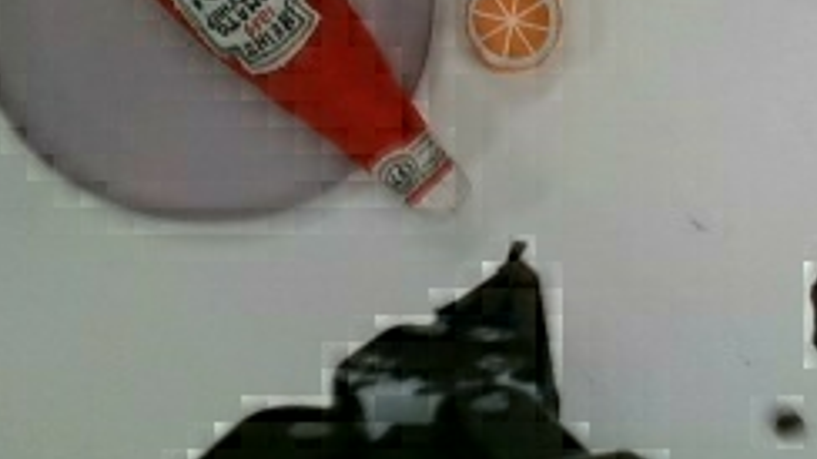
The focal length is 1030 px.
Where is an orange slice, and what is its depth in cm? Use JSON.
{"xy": [513, 21], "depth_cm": 54.8}
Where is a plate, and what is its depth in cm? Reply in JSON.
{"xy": [78, 61], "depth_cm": 54.8}
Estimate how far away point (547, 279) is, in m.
0.55
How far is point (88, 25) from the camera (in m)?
0.55
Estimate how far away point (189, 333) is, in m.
0.55
